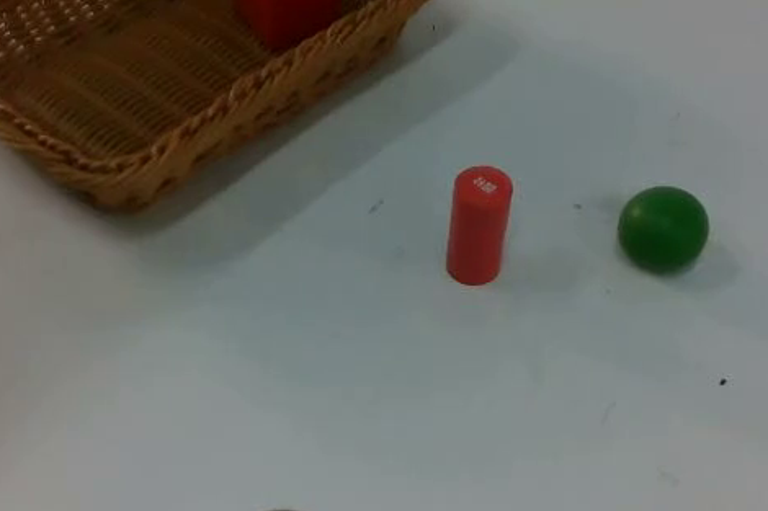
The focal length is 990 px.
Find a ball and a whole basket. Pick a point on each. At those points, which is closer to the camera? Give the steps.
Ball: pixel (665, 226), depth ≈ 50.8 cm
Whole basket: pixel (102, 53), depth ≈ 63.8 cm
Comparison: 50.8 < 63.8
Closer: ball
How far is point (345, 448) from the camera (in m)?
0.461
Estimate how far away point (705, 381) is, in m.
0.487
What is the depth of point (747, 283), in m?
0.529
